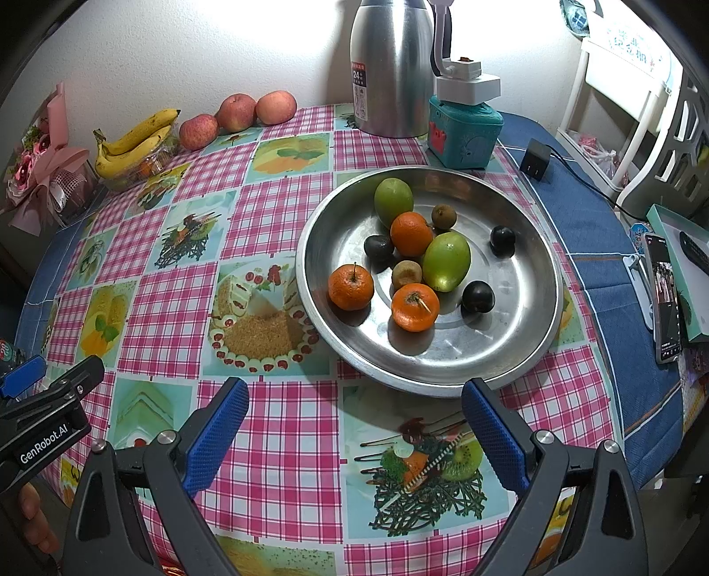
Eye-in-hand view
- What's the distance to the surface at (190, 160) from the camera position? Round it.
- 38 centimetres
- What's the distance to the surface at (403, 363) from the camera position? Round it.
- 20 centimetres
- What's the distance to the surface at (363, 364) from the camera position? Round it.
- 17 centimetres
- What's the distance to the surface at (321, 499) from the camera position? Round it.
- 15 centimetres
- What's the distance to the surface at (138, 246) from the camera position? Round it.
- 29 centimetres
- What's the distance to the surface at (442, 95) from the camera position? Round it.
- 23 centimetres
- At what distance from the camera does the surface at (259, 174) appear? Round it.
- 32 centimetres
